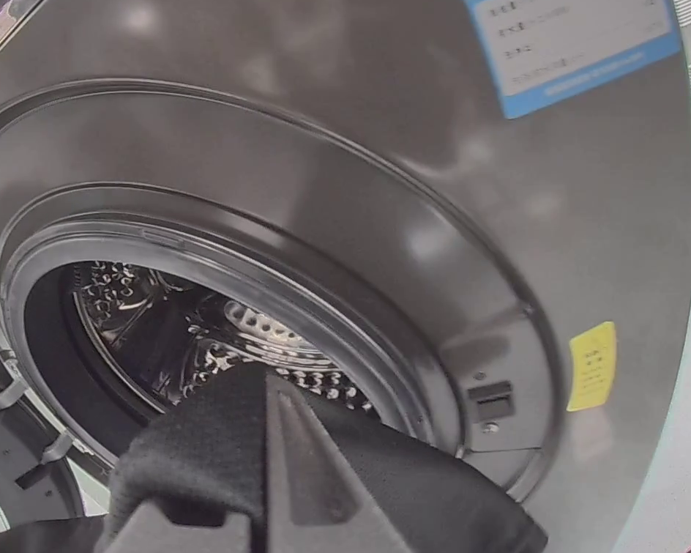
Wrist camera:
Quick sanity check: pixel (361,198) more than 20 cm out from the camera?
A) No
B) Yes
A
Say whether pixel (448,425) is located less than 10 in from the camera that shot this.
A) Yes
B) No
A
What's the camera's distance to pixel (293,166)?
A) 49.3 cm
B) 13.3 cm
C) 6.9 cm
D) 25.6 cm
B
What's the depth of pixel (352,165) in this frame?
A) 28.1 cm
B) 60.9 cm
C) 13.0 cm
C
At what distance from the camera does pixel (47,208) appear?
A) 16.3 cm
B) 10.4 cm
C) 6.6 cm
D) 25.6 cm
A
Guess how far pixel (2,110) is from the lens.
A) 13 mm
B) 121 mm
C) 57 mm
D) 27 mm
B
